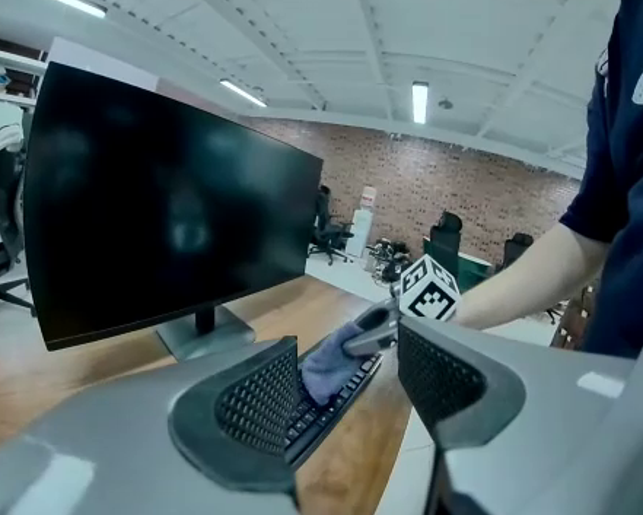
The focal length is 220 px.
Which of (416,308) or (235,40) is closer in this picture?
(416,308)

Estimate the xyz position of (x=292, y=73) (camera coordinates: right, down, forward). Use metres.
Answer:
(-0.545, -2.911, 2.783)

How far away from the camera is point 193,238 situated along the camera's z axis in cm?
36.1

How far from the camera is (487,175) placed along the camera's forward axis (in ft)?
10.272

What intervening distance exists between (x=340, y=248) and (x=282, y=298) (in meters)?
3.375

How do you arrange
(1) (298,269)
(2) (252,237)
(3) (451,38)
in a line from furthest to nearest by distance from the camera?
1. (3) (451,38)
2. (1) (298,269)
3. (2) (252,237)

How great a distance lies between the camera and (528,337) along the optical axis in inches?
80.43

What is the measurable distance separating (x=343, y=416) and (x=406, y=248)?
12.623 ft

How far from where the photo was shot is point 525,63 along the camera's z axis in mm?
1109

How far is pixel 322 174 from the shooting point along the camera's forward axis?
4.292m

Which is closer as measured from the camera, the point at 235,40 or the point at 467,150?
the point at 235,40

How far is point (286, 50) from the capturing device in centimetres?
225.7

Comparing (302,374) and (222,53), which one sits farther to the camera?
(222,53)

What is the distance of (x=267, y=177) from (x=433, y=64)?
110.79 inches

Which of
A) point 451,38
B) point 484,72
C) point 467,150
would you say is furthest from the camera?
point 467,150

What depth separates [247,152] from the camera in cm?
38.5

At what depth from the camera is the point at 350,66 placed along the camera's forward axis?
7.792 ft

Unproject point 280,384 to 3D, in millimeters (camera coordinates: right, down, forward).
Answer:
(-20, 61, 101)

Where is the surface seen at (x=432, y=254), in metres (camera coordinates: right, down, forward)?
(0.921, -0.003, 1.709)

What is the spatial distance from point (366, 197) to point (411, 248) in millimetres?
1300

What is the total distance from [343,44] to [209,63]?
8.699 ft

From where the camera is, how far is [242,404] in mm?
78

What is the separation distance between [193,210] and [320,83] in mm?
4068
